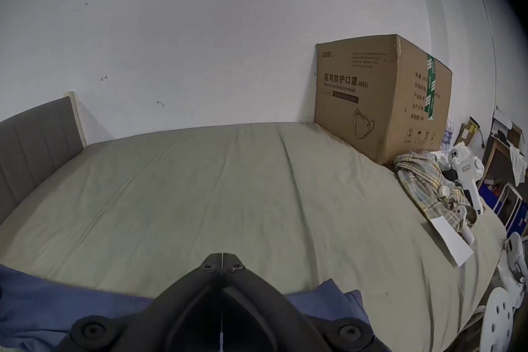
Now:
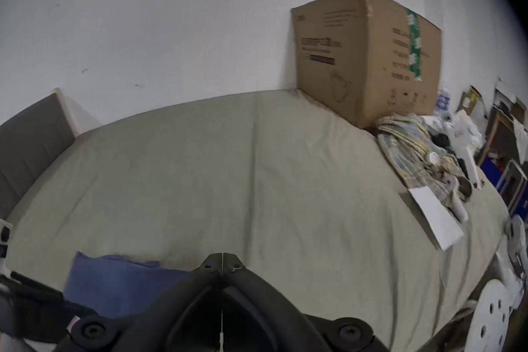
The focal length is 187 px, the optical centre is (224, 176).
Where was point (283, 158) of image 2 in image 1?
[323, 192]
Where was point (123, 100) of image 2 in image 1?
[141, 115]
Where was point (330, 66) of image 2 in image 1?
[353, 104]
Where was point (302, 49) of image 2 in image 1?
[324, 85]
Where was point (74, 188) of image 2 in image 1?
[89, 205]
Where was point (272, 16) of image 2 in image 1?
[297, 49]
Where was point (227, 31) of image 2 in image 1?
[254, 60]
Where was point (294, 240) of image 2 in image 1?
[351, 270]
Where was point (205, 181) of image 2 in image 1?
[254, 213]
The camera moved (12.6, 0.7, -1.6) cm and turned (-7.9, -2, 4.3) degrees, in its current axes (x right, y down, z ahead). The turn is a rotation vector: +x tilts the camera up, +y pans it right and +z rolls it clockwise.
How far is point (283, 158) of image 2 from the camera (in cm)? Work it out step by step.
Same point in image 1: (323, 192)
Lens distortion: too large to triangulate
Estimated depth ≈ 45.0 cm
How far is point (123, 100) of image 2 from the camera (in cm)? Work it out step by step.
Same point in image 1: (141, 115)
Lens distortion: too large to triangulate
Estimated depth ≈ 98.5 cm
